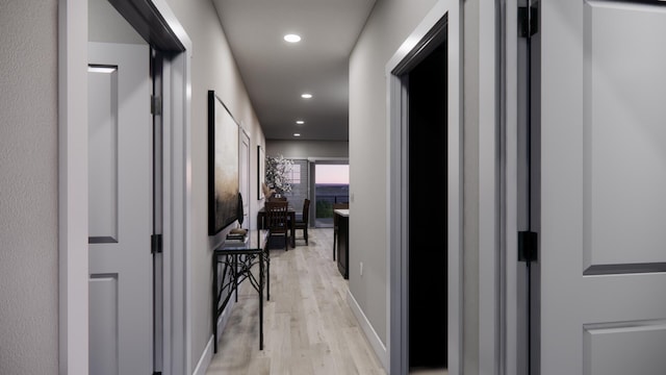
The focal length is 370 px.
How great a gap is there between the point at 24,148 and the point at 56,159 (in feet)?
0.33

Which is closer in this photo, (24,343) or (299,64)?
(24,343)

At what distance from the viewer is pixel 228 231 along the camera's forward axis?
3590mm

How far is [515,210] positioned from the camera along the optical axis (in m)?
1.18

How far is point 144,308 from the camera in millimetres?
1789

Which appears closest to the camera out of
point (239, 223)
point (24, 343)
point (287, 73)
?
point (24, 343)

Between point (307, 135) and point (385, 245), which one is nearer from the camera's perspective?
point (385, 245)

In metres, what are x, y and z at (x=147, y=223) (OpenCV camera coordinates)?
(-0.90, 0.17, 1.80)

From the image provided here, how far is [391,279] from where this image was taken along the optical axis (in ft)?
7.76

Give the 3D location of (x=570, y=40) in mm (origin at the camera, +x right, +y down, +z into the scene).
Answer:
(721, -447, 1133)

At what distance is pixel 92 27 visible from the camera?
1.82m

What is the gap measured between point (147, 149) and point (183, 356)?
1.09 m

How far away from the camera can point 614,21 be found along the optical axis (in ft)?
3.81

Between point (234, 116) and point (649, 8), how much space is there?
349 cm

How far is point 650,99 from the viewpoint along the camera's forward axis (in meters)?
1.18

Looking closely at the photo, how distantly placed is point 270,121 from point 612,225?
7.19 m

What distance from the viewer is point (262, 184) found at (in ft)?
27.2

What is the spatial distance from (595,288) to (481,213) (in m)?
0.40

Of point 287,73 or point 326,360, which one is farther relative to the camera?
point 287,73

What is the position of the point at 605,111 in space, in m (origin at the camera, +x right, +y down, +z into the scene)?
(0.85, -0.24, 1.16)

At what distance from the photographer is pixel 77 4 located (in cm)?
89

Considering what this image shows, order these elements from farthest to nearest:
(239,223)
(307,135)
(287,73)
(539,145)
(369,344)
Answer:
(307,135) > (287,73) > (239,223) > (369,344) > (539,145)

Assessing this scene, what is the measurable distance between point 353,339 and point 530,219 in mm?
2151
